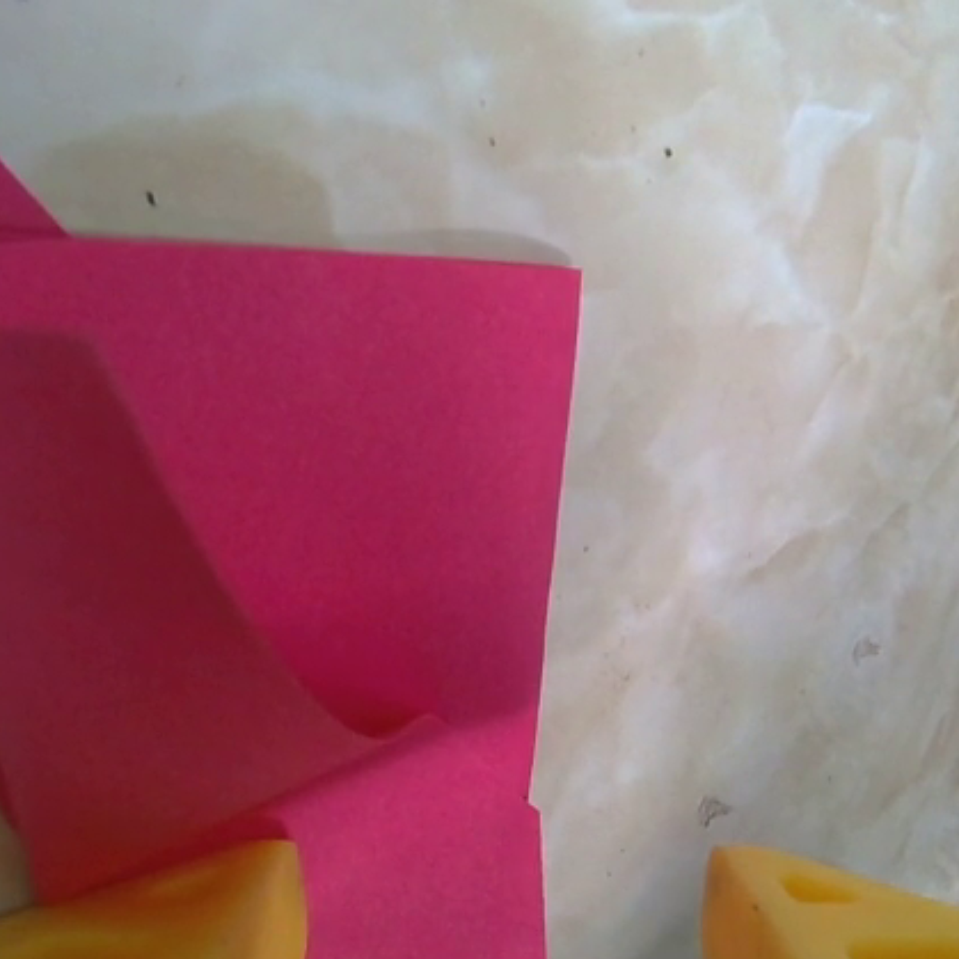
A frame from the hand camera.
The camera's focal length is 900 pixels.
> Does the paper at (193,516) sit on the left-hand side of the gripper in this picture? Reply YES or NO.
YES.
